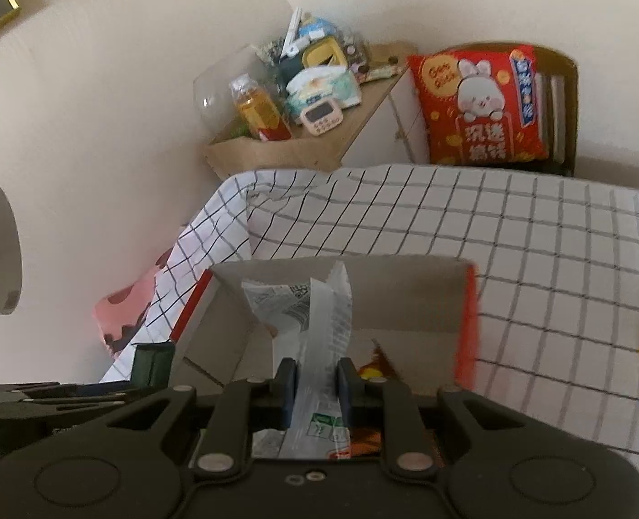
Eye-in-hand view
> Depth estimate for point (158,291), please. (Unit: centimetres) Number only.
52.0
> depth from camera for point (235,34)
(Unit: centimetres) Number only.
73.1
> Out of point (219,102) and point (293,296), which is closer in?
point (293,296)
> Could you estimate how far point (439,167) is from the camera in centimetres? Number only.
46.8
> Distance of point (245,37) from the lens in centimetres? Number only.
75.8
